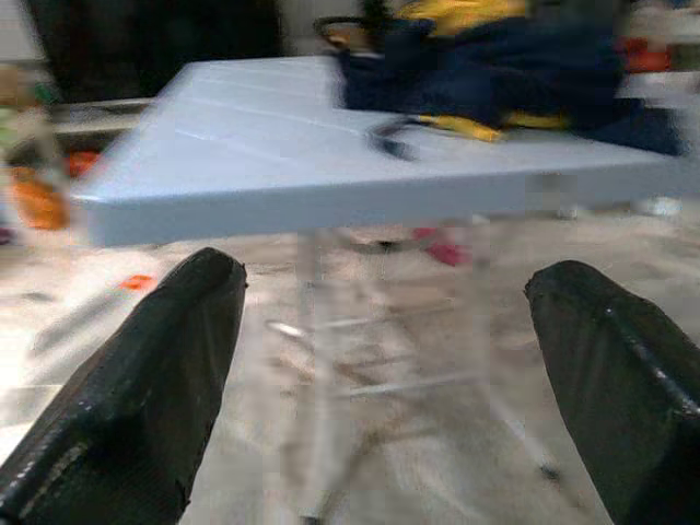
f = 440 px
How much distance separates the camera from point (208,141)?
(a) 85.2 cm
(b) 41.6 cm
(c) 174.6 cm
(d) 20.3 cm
b
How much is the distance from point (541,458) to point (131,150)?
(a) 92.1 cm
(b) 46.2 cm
a
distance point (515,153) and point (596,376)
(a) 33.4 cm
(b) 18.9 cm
a
